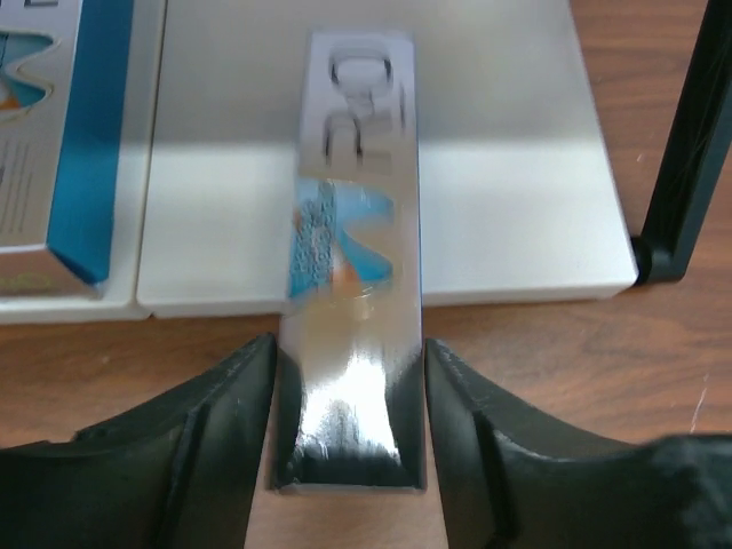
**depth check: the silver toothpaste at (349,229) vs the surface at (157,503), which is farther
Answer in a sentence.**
Seen from the camera, of the silver toothpaste at (349,229) and the surface at (157,503) the further one is the silver toothpaste at (349,229).

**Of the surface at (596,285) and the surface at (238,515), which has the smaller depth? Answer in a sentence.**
Looking at the surface at (596,285) and the surface at (238,515), the camera sits closer to the surface at (238,515).

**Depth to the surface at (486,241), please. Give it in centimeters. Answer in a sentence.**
The distance from the camera to the surface at (486,241) is 20.9 centimetres.

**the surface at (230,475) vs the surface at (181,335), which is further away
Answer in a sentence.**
From the camera's viewpoint, the farther of the surface at (230,475) and the surface at (181,335) is the surface at (181,335).

